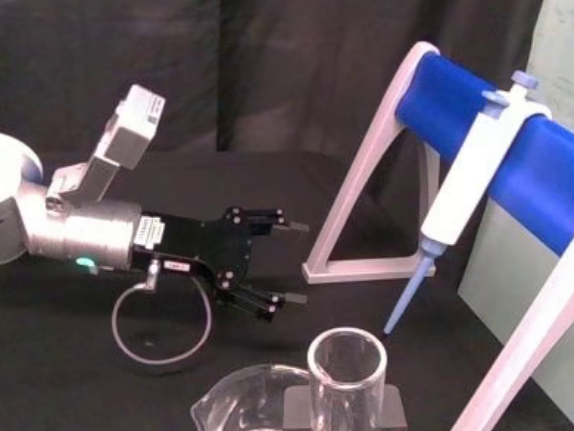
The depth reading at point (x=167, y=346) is 54.3 cm.
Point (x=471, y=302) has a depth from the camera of 112.1 cm.
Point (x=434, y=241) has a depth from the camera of 45.3 cm.
